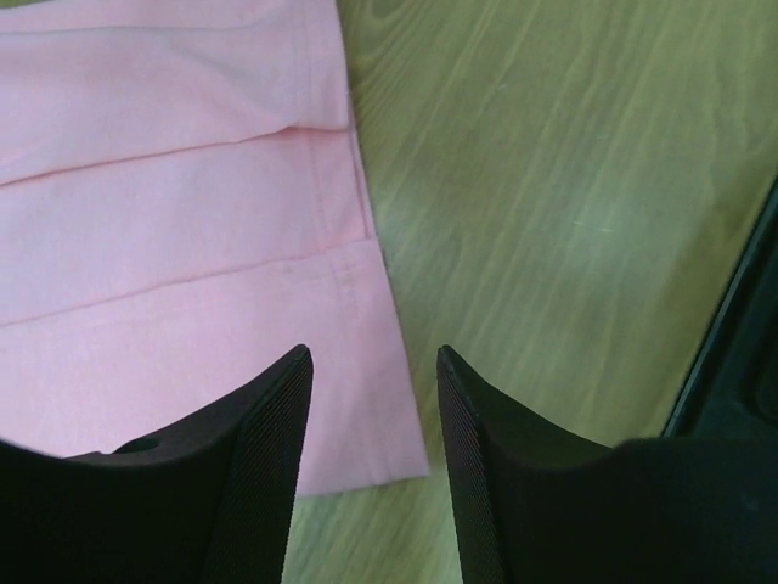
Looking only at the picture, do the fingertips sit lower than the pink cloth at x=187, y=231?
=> yes
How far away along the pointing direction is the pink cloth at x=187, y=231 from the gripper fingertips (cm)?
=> 7.7
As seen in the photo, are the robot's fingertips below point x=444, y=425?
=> no
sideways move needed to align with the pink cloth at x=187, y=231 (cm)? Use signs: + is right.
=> -8.5
